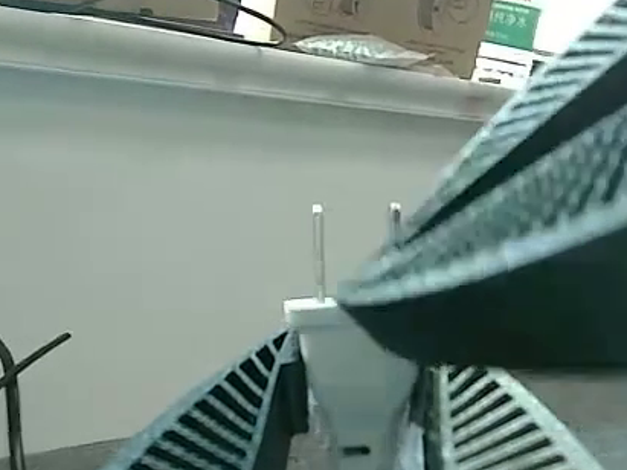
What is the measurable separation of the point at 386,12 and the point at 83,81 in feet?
0.827

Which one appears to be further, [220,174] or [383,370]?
[220,174]

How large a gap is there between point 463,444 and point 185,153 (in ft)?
1.241

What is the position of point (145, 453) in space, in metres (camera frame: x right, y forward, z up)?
(-0.023, 0.098, -0.031)

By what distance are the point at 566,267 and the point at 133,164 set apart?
1.290 ft

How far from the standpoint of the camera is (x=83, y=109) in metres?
0.412

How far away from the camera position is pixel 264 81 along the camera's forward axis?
44.1cm

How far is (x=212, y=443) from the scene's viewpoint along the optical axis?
0.335 ft

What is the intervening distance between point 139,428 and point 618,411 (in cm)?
39.3

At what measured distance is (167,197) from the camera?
451 millimetres

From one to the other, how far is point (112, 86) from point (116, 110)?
0.014 meters

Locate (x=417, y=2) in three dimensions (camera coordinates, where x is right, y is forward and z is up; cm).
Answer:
(8.5, 55.9, 19.0)

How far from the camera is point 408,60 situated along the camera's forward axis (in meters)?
0.489

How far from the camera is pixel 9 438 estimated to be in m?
0.435

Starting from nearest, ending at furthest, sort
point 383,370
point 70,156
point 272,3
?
1. point 383,370
2. point 70,156
3. point 272,3

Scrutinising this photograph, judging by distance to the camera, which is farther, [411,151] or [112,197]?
[411,151]

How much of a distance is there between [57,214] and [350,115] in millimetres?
209

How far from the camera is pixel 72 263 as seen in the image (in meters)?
0.431

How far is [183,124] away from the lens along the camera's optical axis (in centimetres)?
44.5

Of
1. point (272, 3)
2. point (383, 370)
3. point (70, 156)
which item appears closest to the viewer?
point (383, 370)

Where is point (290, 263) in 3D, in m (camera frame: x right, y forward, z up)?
(-0.017, 0.508, -0.021)

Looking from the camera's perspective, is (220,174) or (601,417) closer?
(220,174)

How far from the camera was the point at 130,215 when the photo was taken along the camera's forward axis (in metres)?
0.442
